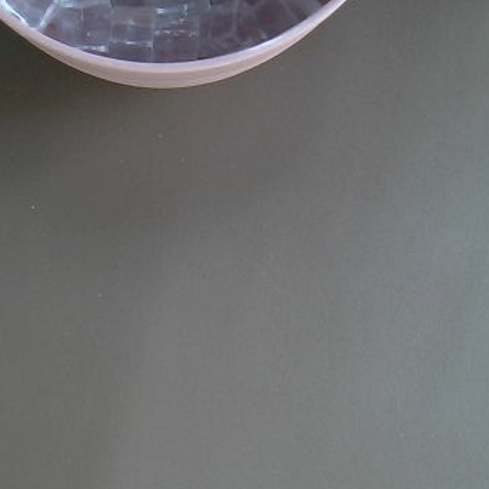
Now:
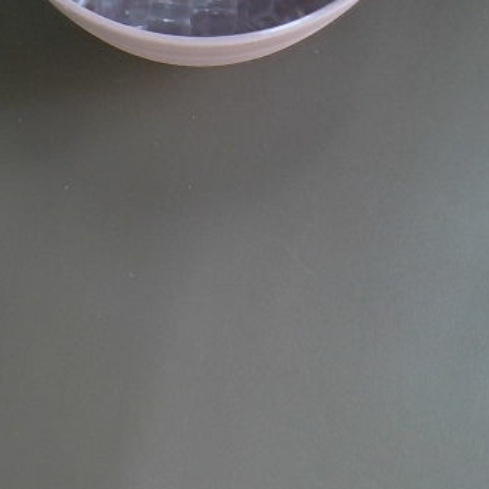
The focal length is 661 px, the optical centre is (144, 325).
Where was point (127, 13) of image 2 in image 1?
[89, 34]
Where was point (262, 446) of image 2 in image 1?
[233, 465]
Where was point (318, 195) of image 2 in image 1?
[285, 213]
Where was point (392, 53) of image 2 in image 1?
[358, 70]
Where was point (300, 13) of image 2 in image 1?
[263, 35]
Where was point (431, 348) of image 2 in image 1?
[399, 364]
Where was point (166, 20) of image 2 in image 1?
[128, 43]
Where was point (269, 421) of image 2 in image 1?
[240, 439]
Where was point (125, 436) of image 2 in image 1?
[96, 458]
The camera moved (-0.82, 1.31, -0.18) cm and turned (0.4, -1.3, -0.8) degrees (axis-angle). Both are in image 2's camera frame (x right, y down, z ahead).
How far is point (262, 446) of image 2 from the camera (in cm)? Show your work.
Same point in image 1: (233, 465)
Lens distortion: small
Without the rotation = (233, 465) rotated by (-0.4, 1.3, 0.8) degrees = (246, 472)
Parallax in y = 472 - 446 = 26 px
Pixels from centre = 472 - 325 = 147 px
Depth = (focal length * move down - pixels from centre * move ahead) / parallax = (661 * 1.31 - 147 * (-0.18)) / 26 = (865.91 - (-26.46)) / 26 = 892.37 / 26 = 34.3 cm
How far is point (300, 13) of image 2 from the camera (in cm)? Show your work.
Same point in image 1: (263, 35)
Lens distortion: small
Without the rotation = (263, 35) rotated by (-0.4, 1.3, 0.8) degrees = (282, 41)
Parallax in y = 41 - 13 = 28 px
Pixels from centre = 41 - 325 = -284 px
Depth = (focal length * move down - pixels from centre * move ahead) / parallax = (661 * 1.31 - (-284) * (-0.18)) / 28 = (865.91 - 51.12) / 28 = 814.79 / 28 = 29.1 cm
